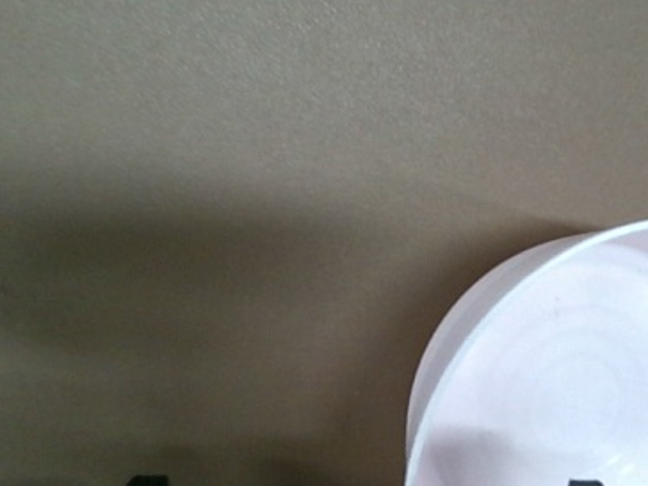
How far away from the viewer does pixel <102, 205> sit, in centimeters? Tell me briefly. Looking through the camera, pixel <102, 205> is about 16.4cm away.
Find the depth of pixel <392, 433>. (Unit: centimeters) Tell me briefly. Pixel <392, 433> appears at a camera distance of 18.2cm.
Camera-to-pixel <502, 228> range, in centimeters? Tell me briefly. Relative to the camera, pixel <502, 228> sits at a depth of 17.6cm.
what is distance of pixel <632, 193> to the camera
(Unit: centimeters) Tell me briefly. The distance between the lens and pixel <632, 193> is 17.9cm.
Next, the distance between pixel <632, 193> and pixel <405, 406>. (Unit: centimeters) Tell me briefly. Between pixel <632, 193> and pixel <405, 406>, the distance is 8.5cm.
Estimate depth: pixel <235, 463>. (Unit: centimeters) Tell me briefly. Seen from the camera, pixel <235, 463> lies at a depth of 17.8cm.
